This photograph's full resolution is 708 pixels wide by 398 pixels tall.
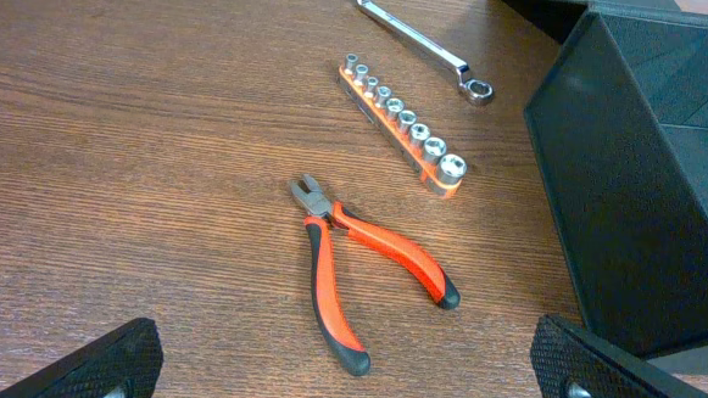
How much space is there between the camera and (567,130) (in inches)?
9.46

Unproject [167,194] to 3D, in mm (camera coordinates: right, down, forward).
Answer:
(-106, -3, 222)

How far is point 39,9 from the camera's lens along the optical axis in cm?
29.2

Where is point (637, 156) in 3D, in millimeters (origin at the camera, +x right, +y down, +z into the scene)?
(131, -20, 183)

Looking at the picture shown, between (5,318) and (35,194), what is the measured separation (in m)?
0.068

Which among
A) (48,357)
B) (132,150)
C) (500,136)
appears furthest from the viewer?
(500,136)

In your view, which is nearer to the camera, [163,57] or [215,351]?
[215,351]

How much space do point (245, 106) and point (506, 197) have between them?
18.0 cm

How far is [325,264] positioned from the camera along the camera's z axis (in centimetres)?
19.7

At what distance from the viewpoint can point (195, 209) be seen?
0.718ft

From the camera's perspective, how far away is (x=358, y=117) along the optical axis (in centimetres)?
27.2

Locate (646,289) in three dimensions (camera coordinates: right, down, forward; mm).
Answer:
(127, 39, 172)

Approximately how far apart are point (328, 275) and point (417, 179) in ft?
0.296

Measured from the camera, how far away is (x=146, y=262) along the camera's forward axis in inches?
7.86

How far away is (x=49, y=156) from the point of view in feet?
0.740

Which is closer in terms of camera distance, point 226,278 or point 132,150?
point 226,278

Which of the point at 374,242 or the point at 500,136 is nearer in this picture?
the point at 374,242

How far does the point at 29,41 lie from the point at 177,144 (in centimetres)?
14.5

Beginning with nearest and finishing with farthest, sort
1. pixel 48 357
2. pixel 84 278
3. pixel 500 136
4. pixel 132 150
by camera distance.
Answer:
1. pixel 48 357
2. pixel 84 278
3. pixel 132 150
4. pixel 500 136

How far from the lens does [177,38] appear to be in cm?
29.4

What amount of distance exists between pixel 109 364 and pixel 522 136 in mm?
274

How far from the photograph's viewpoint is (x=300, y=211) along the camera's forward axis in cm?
22.6

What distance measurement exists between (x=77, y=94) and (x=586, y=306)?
331 millimetres
